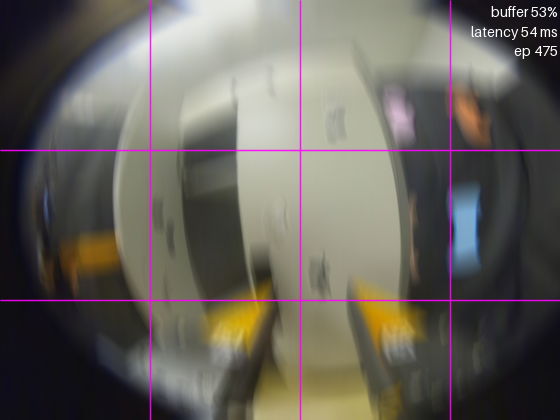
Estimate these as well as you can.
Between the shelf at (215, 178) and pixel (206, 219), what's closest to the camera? The shelf at (215, 178)
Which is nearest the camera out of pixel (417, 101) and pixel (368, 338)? Pixel (368, 338)
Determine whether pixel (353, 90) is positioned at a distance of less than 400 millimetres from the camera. Yes
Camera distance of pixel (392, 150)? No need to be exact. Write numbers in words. Two hundred forty millimetres
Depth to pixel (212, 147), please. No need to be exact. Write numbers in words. Five hundred sixty-four millimetres
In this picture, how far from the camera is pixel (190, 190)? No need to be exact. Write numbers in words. Four hundred eighty-two millimetres
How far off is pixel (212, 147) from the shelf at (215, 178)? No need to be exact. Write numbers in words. Two hundred six millimetres
